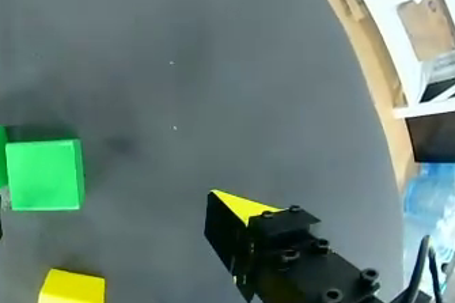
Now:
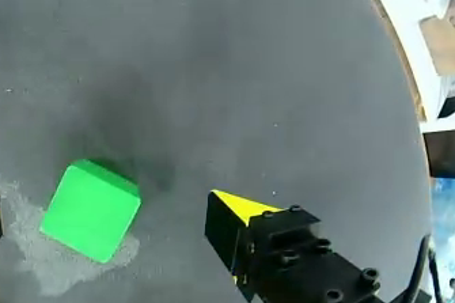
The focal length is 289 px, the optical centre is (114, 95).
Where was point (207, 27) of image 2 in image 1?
out of view
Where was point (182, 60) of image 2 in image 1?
[82, 8]
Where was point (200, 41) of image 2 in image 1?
out of view
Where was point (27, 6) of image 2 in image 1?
out of view
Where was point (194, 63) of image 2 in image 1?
[92, 10]
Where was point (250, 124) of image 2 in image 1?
[146, 61]
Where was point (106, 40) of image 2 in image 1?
out of view
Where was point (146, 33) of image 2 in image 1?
out of view
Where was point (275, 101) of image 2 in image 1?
[172, 41]
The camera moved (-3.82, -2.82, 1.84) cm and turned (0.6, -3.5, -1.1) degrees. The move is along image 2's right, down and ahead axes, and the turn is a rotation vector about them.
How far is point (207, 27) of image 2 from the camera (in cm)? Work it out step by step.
Same point in image 1: out of view, so can't triangulate
Depth ≈ 13.0 cm
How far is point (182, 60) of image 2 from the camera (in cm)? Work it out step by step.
Same point in image 1: (82, 8)
Lens distortion: small
With the camera's turn undone = (82, 8) rotated by (-0.6, 3.5, 1.1) degrees = (101, 11)
Parallax in x = 101 − 182 = -81 px
Pixels from centre = 101 − 114 = -13 px
Depth = (focal length × move right − pixels from centre × move ahead) ÷ parallax = (289 × (-3.82) − (-13) × 1.84) ÷ (-81) = (-1103.98 − (-23.92)) ÷ (-81) = -1080.06 ÷ (-81) = 13.3 cm
